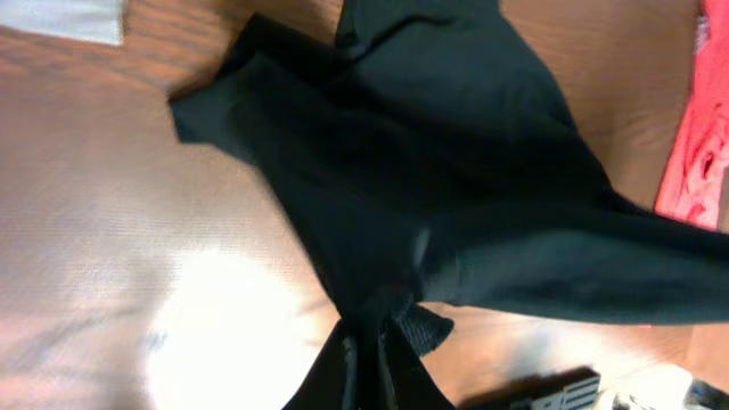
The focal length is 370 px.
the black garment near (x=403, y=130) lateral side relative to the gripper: Right
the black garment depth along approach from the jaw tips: 0.301 m
